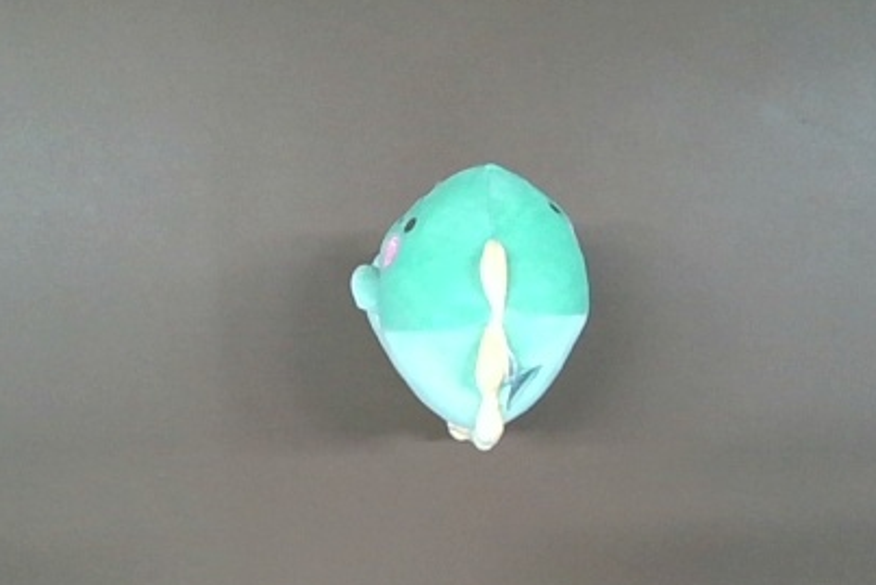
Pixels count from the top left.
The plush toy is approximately 4.4 in in width.
